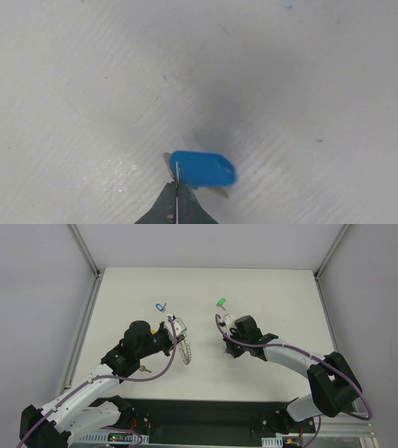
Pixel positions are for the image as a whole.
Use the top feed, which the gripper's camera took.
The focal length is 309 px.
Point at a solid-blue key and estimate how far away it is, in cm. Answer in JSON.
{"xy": [203, 168], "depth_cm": 17.7}
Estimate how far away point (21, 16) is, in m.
0.182
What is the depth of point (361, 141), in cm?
17.7
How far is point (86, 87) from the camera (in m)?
0.186
